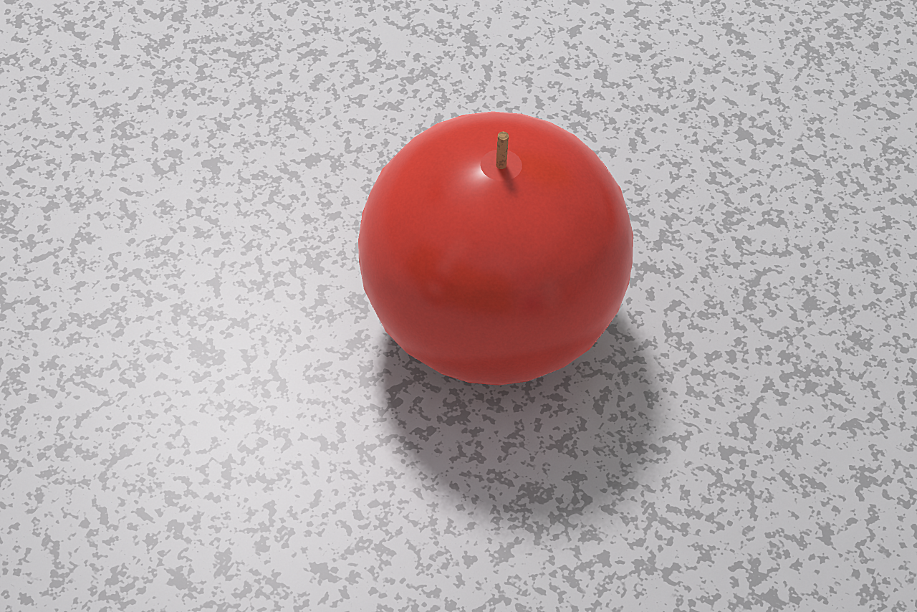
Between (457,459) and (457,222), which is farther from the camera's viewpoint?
(457,459)

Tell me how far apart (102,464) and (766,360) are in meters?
0.170

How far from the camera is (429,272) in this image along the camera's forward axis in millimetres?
398

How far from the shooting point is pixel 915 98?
1.650 ft

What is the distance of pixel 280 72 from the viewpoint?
0.503 metres

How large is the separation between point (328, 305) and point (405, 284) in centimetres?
5.6

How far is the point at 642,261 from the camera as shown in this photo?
0.465 metres

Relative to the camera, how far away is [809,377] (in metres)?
0.444

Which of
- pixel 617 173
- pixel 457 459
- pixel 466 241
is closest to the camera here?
pixel 466 241

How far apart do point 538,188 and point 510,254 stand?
0.69 inches

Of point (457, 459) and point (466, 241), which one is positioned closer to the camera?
point (466, 241)

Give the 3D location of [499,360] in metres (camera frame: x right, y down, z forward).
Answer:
(0.010, 0.013, 0.406)

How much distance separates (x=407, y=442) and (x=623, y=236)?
7.5cm

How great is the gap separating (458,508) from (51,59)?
190 mm

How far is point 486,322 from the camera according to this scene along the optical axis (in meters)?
0.398

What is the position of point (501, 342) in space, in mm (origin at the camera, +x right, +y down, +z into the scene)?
(10, 8, 402)

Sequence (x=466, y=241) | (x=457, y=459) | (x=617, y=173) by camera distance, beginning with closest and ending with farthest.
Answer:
(x=466, y=241)
(x=457, y=459)
(x=617, y=173)

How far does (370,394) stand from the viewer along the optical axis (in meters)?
0.437

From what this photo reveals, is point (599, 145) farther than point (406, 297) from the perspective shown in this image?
Yes

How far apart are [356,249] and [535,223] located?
8.3 centimetres

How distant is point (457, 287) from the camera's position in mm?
396

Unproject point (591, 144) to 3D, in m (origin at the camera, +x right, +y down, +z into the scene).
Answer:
(0.038, -0.046, 0.489)

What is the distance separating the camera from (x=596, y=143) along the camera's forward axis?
1.606 feet
